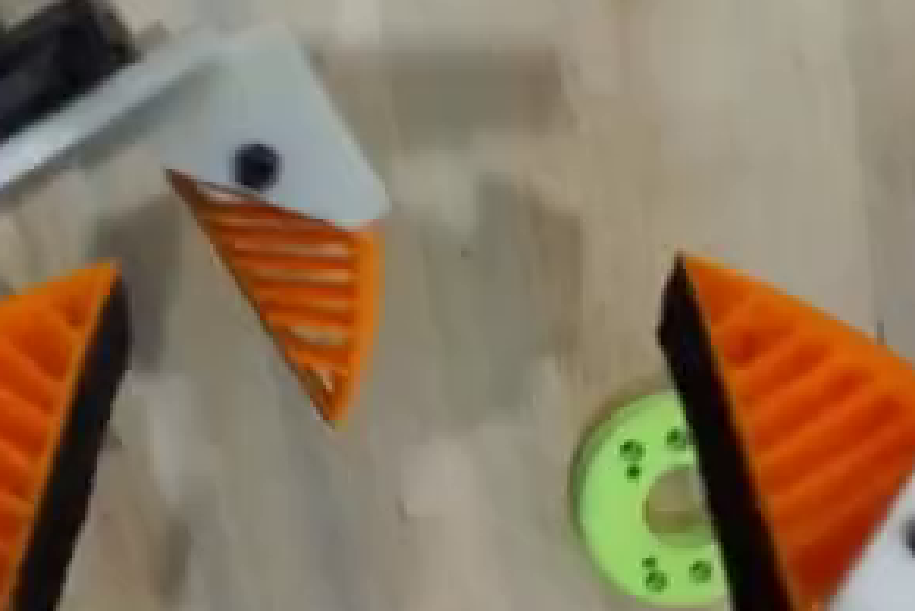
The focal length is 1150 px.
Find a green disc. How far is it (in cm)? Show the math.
Position in the image: (656, 556)
Edges: (616, 412), (664, 604)
Apparent span = sqrt((664 - 616)^2 + (604 - 412)^2) = 198 px
Real span: about 8.3 cm
Distance = focal length * real span / apparent span = 1150 * 8.3 / 198 = 48.2 cm
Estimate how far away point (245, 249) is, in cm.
27.3
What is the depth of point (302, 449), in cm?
46.2
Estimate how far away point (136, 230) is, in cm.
44.0
